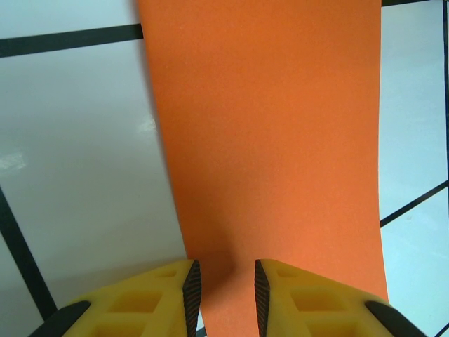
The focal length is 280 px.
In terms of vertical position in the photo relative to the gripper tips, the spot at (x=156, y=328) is further down.
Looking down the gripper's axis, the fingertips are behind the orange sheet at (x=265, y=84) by 31mm.
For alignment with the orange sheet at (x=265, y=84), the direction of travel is right.
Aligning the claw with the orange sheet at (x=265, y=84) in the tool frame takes 13mm to the right and 56mm up.
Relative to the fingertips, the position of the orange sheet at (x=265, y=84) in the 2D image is higher.
